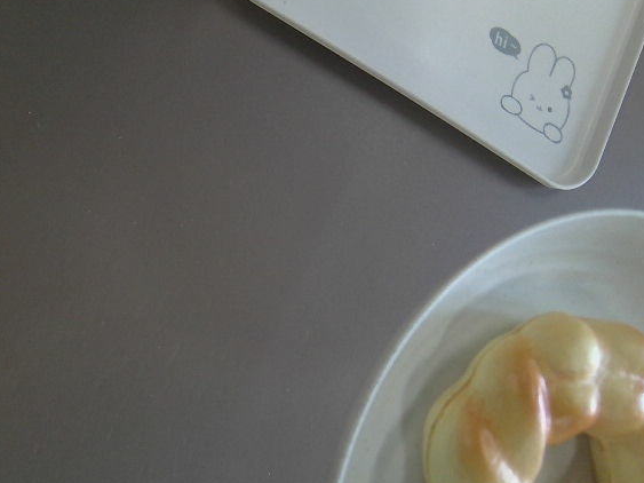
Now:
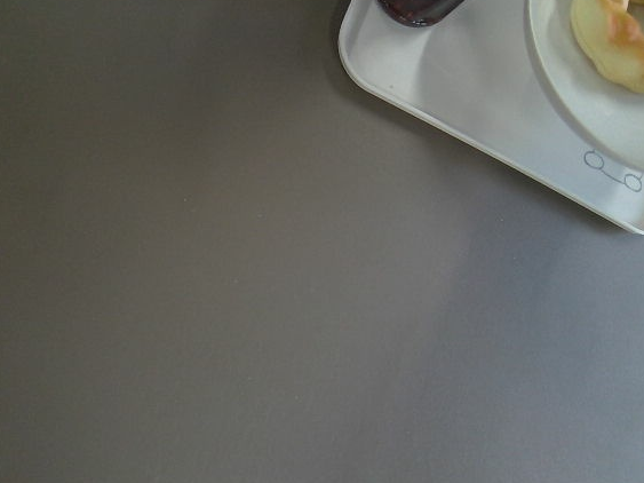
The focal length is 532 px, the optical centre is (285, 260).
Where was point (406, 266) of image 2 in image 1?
[292, 207]
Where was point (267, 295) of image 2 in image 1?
[124, 230]
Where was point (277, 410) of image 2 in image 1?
[132, 361]
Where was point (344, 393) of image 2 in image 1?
[213, 345]
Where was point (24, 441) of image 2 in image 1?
out of view
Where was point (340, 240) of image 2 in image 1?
[215, 173]
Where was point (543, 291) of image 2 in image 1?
[447, 244]
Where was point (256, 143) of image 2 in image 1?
[118, 53]
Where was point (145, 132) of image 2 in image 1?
out of view
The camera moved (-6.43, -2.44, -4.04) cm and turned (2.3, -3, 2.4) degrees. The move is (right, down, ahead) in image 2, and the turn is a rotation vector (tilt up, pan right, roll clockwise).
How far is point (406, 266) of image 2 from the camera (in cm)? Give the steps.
Same point in image 1: (292, 207)
Lens distortion: small
Corrected for the turn = (292, 207) rotated by (-2.3, 3, -2.4) degrees = (318, 228)
Shift in x = 318 - 406 = -88 px
Pixels from centre = 318 - 285 = 33 px
Depth = (focal length × move right - pixels from centre × move ahead) / shift = (532 × (-6.43) - 33 × (-4.04)) / (-88) = (-3420.76 - (-133.32)) / (-88) = -3287.44 / (-88) = 37.4 cm
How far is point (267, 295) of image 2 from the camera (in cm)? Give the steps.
Same point in image 1: (124, 230)
Lens distortion: small
Corrected for the turn = (124, 230) rotated by (-2.3, 3, -2.4) degrees = (153, 258)
Shift in x = 153 - 267 = -114 px
Pixels from centre = 153 - 285 = -132 px
Depth = (focal length × move right - pixels from centre × move ahead) / shift = (532 × (-6.43) - (-132) × (-4.04)) / (-114) = (-3420.76 - 533.28) / (-114) = -3954.04 / (-114) = 34.7 cm
